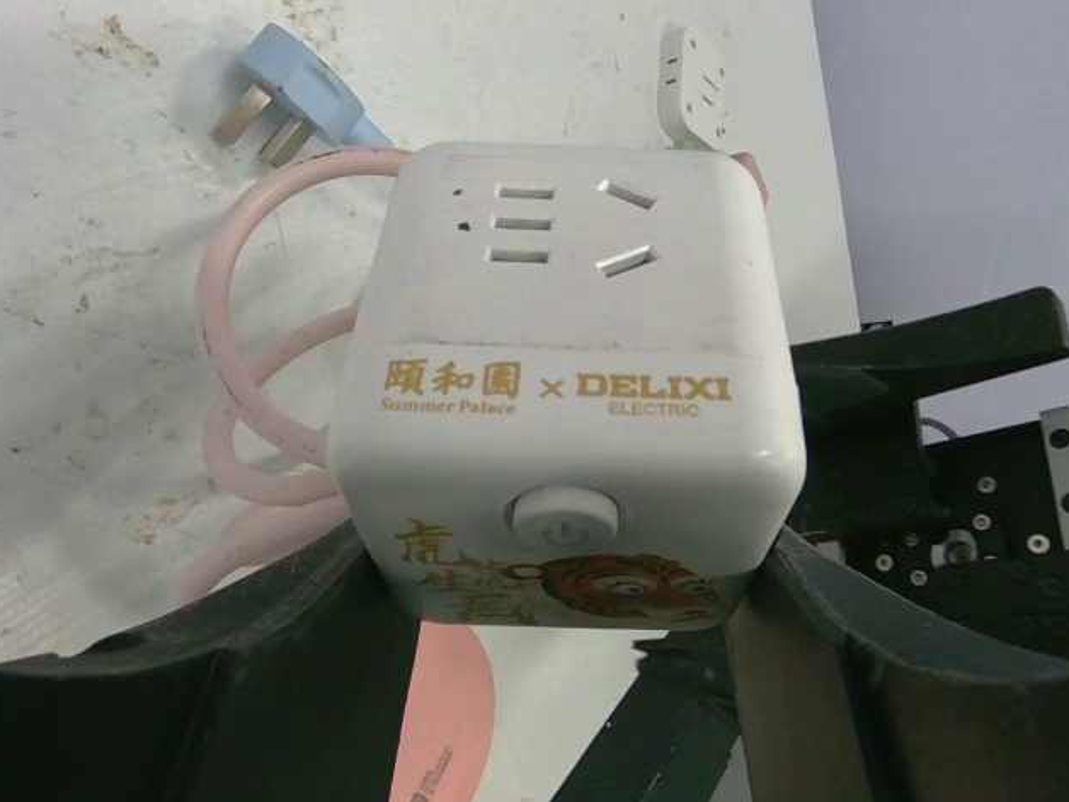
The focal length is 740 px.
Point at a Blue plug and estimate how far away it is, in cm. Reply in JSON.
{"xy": [293, 80], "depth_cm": 22.1}
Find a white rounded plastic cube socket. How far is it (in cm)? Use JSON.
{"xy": [569, 366], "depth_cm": 8.5}
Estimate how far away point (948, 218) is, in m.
0.72
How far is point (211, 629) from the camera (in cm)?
7.9
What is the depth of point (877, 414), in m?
0.25
